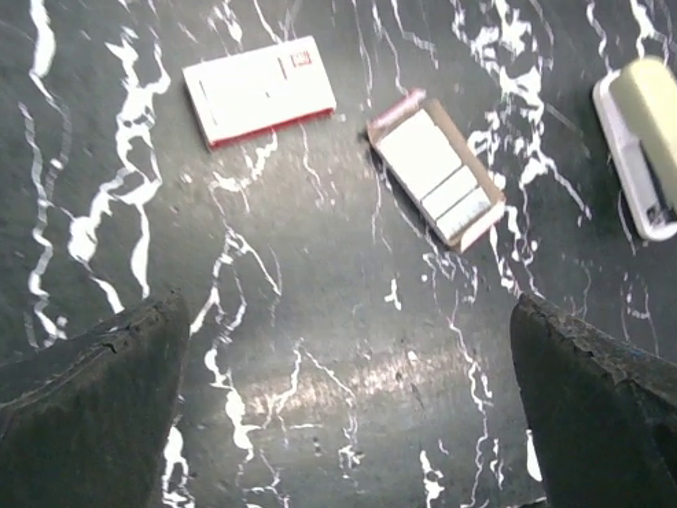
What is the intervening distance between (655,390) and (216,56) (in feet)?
0.908

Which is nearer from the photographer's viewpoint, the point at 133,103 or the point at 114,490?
the point at 114,490

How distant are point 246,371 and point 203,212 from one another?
84mm

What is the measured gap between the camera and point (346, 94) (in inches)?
12.71

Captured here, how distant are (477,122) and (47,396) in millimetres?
299

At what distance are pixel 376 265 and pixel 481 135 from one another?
9.9 cm

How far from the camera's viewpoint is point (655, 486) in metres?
0.077

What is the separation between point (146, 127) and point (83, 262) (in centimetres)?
7.3

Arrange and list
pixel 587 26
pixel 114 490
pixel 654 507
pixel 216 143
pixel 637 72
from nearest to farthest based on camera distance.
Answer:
pixel 654 507
pixel 114 490
pixel 216 143
pixel 637 72
pixel 587 26

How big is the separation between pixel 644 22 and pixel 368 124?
206 millimetres

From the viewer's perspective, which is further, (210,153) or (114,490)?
(210,153)

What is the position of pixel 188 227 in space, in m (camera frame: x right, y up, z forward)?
(-0.075, 0.014, 0.301)

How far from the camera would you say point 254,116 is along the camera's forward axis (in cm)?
29.5

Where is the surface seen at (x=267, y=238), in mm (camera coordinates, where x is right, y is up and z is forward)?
(-37, 8, 310)

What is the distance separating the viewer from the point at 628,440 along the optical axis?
85 mm

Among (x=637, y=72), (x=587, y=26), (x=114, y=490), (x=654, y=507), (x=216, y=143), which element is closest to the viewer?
(x=654, y=507)

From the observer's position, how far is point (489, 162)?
0.342m

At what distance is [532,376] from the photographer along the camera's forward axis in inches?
5.13

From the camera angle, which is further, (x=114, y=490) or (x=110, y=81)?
(x=110, y=81)

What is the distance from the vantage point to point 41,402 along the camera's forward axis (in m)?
0.083

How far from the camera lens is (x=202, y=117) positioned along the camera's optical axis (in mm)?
289

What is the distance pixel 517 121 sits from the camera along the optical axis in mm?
347

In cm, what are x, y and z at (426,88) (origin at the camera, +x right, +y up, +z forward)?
(5.0, 9.4, 33.4)
